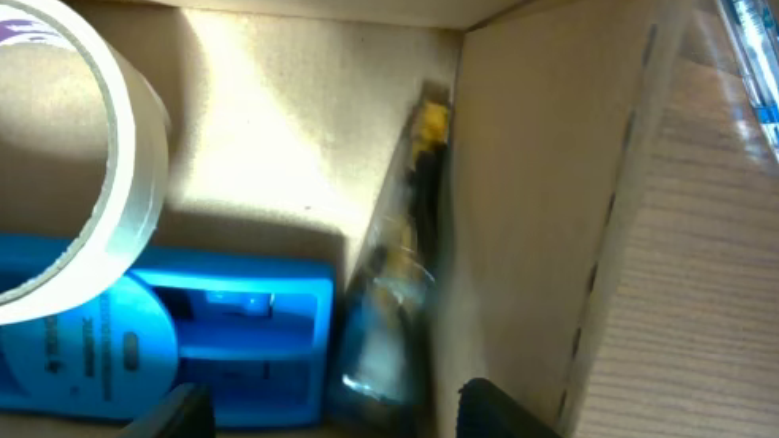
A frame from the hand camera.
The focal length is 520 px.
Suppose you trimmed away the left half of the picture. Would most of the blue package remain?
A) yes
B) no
B) no
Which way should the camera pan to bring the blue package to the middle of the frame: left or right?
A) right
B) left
B) left
